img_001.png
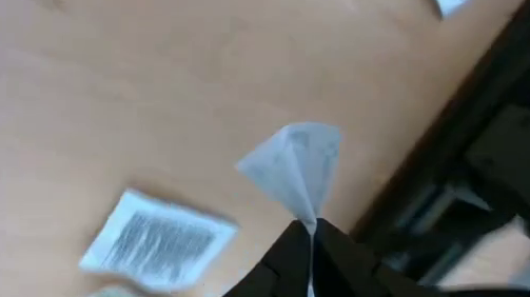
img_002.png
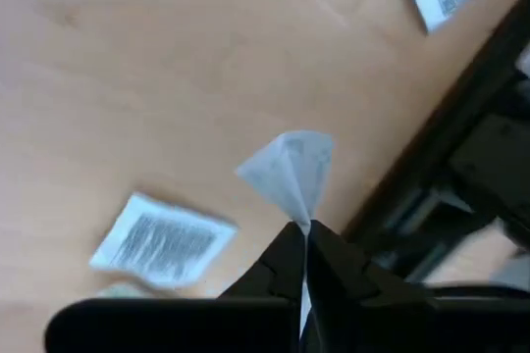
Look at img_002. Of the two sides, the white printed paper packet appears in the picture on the left.
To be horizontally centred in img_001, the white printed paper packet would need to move right.
